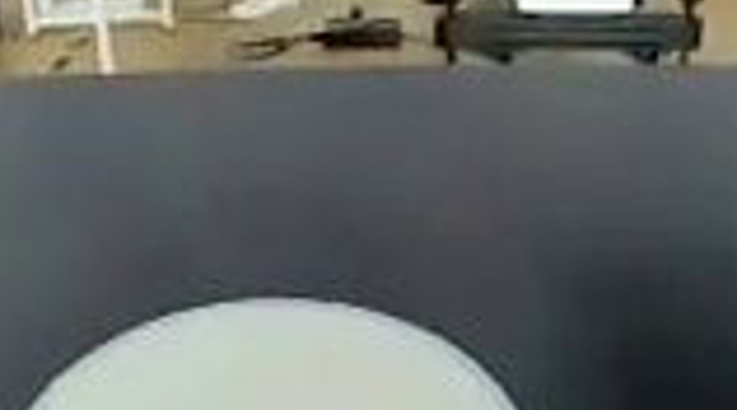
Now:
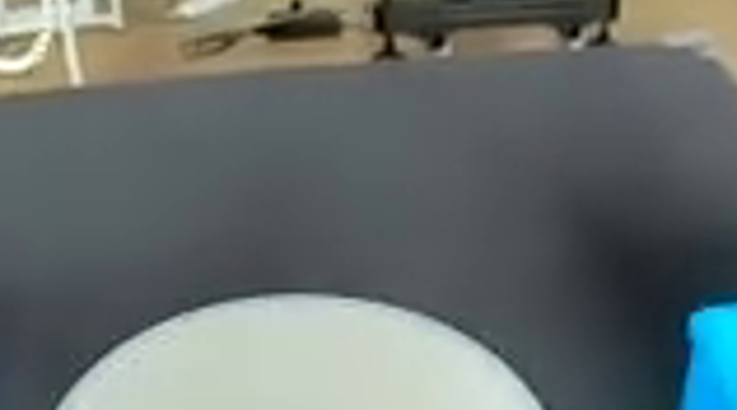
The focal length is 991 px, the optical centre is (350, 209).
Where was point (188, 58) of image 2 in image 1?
[233, 59]
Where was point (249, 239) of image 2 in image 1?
[105, 301]
